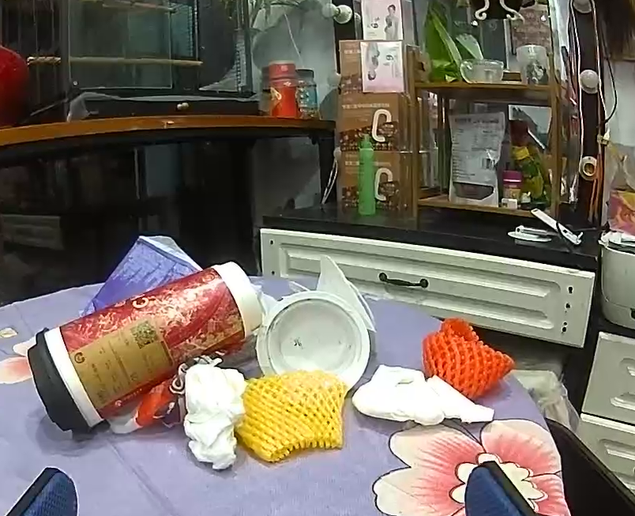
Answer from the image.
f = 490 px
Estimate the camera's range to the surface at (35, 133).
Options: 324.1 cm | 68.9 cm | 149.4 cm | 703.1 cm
68.9 cm
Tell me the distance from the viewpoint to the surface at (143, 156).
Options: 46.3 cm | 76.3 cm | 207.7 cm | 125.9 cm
207.7 cm
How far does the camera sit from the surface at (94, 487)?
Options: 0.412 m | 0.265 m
0.265 m
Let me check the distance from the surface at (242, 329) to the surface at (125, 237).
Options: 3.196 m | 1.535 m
1.535 m
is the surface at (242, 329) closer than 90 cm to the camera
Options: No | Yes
Yes
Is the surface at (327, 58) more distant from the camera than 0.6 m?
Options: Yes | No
Yes
